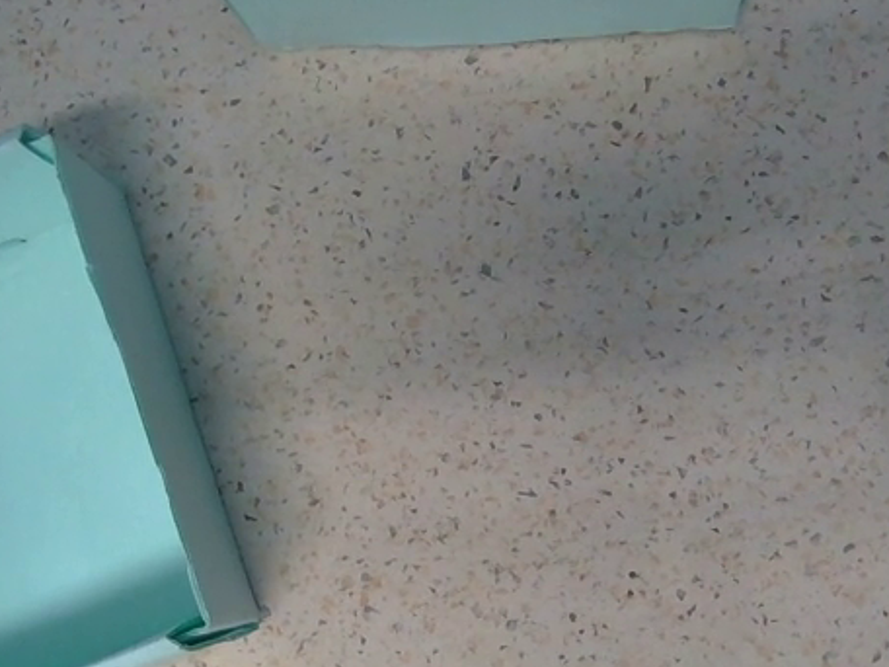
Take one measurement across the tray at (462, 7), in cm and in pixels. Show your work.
Real span ≈ 14.9 cm
Endpoints: (232, 7), (741, 7)
Span in pixels = 741 − 232 = 509 px
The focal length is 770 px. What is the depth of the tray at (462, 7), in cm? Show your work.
Distance = focal length × real span / span in pixels = 770 × 14.9 / 509 = 22.5 cm
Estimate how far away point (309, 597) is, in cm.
23.0
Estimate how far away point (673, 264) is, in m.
0.225
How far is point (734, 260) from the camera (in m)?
0.223
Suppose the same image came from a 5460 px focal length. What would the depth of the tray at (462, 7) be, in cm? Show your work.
Distance = focal length × real span / span in pixels = 5460 × 14.9 / 509 = 159.8 cm
